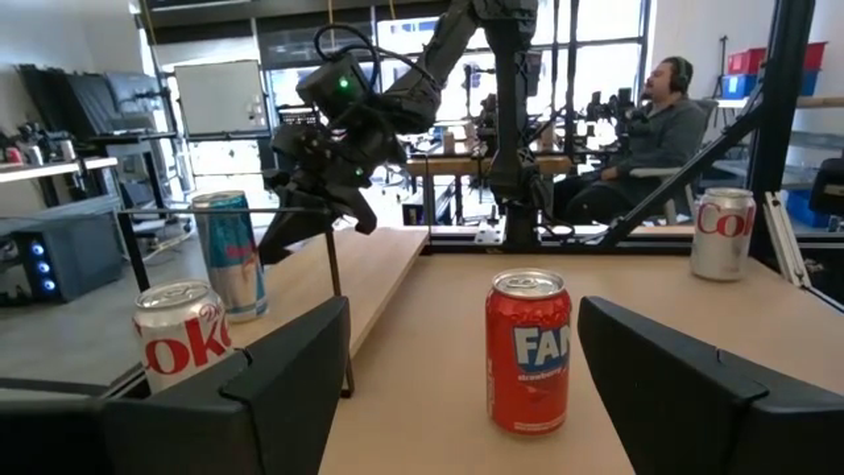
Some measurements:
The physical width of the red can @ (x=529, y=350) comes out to 6.2cm.
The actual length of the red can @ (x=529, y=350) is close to 12.9cm.
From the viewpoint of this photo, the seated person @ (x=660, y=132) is 194.2cm away.
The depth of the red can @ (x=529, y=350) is 30.9cm.
